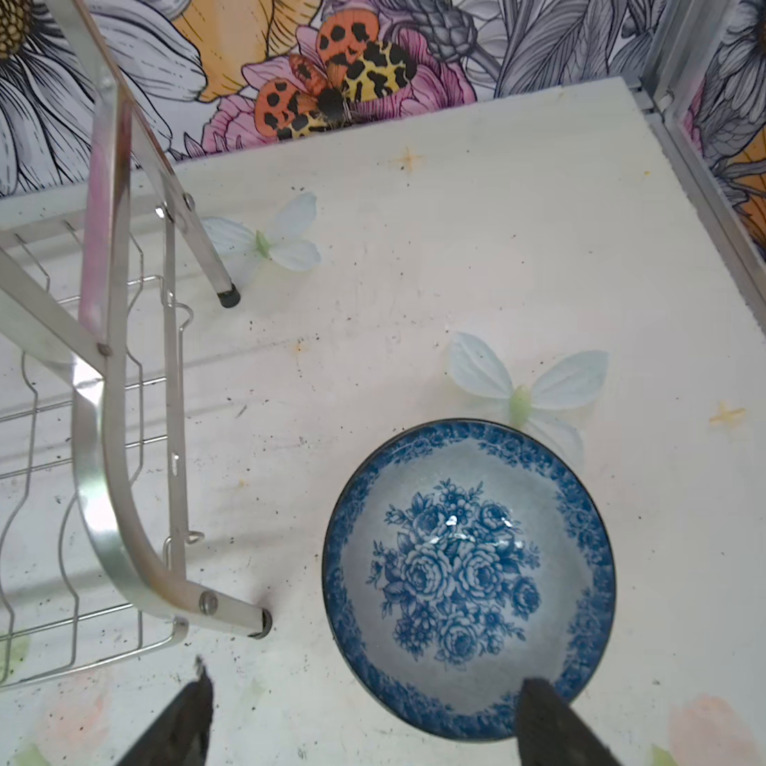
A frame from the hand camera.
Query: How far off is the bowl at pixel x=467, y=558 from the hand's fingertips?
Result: approximately 5.0 in
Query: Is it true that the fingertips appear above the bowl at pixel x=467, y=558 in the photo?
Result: no
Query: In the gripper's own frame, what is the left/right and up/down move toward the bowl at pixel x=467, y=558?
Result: right: 1.9 in; down: 2.1 in
